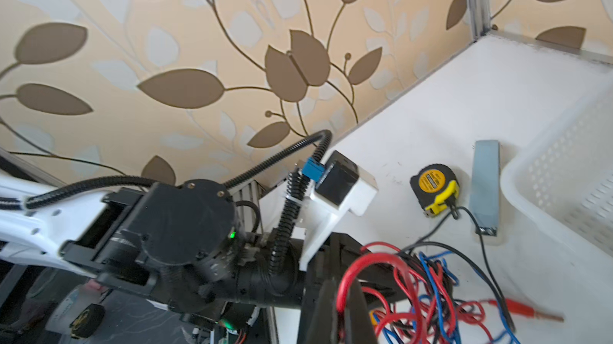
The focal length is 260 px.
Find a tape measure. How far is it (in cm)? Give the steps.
Pixel: (434, 185)
Endpoints: (417, 198), (455, 176)
Size in pixels = √((455 - 417)² + (198 - 176)²) = 44 px
Actual size ≈ 6.5 cm
Depth = focal length × actual size / size in pixels = 260 × 6.5 / 44 = 38.4 cm
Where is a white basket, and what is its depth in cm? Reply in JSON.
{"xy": [602, 180], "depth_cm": 33.4}
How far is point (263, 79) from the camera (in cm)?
57.8
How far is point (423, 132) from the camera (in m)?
0.536
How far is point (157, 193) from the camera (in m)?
0.181
